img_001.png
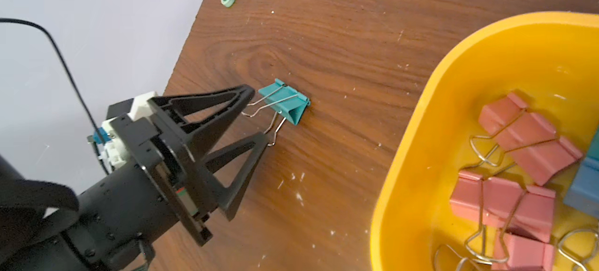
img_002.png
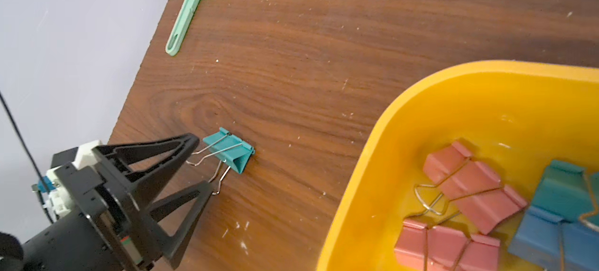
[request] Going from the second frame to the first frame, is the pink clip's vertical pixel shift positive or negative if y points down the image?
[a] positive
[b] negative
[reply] b
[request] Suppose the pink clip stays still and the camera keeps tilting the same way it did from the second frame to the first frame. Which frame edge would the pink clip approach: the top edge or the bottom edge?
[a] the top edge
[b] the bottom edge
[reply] a
